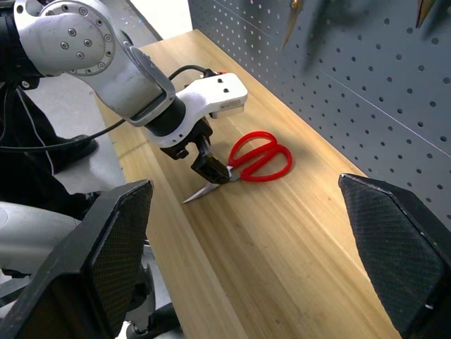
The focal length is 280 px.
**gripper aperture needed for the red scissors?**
9.0cm.

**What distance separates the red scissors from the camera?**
41.6cm.

